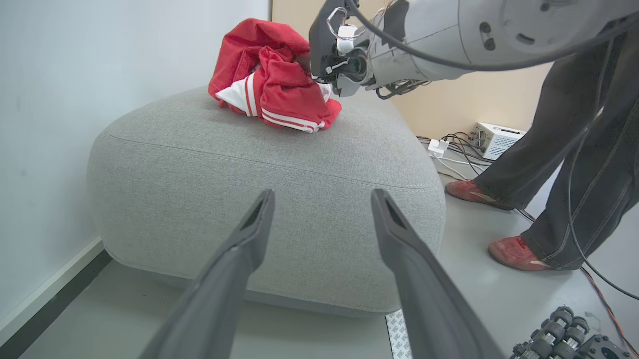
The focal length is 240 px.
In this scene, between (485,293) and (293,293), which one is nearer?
(293,293)

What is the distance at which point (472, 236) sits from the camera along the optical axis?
2.594 ft

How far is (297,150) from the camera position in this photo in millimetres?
337

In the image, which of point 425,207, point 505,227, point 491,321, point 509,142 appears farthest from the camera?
point 509,142

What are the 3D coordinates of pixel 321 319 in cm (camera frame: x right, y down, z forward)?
(0.4, 24.9, 46.7)

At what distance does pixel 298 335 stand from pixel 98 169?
42.0cm

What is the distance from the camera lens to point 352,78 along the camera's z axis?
31.2 cm

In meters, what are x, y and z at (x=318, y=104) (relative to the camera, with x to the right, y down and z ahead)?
(-0.002, -0.124, 0.344)

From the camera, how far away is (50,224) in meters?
0.364

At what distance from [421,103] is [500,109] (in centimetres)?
48.3

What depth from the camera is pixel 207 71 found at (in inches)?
28.51

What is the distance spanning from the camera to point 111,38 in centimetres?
40.8

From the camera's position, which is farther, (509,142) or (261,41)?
(509,142)

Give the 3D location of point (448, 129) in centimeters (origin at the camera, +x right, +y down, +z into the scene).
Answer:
(81.8, -39.5, 153.0)

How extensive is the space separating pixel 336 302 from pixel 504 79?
164.8 cm

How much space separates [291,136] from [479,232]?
777mm

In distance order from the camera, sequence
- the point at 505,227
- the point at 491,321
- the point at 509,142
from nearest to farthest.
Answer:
the point at 491,321 < the point at 505,227 < the point at 509,142

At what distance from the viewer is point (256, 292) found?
15.49 inches

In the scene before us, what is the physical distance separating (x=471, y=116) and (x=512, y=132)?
24.4 centimetres

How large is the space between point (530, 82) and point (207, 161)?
5.944ft

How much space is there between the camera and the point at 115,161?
0.322 m

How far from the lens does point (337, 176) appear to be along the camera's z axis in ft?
1.061

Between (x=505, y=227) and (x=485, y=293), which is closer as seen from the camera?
(x=485, y=293)
